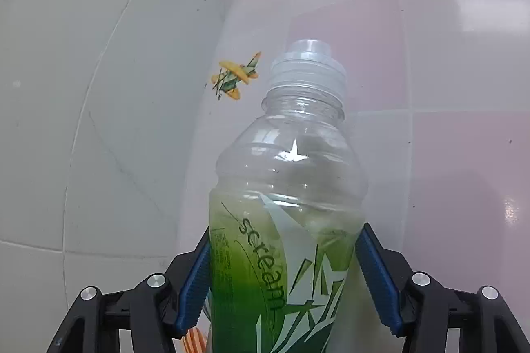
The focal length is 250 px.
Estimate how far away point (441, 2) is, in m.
0.095
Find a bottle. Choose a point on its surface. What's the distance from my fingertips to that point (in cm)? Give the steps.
Where the fingertips would meet: at (293, 238), depth ≈ 12.9 cm
Bottle: at (285, 202), depth ≈ 9.0 cm
Forward = object depth - fingertip depth = 9.0 - 12.9 = -3.9 cm
Right of the fingertips ≈ -0.3 cm
Down from the fingertips ≈ -2.5 cm
Distance = sqrt(forward^2 + right^2 + down^2) = sqrt((-3.9)^2 + (-0.3)^2 + (-2.5)^2) = 4.6 cm
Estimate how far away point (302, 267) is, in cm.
8.7
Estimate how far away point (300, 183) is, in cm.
9.4
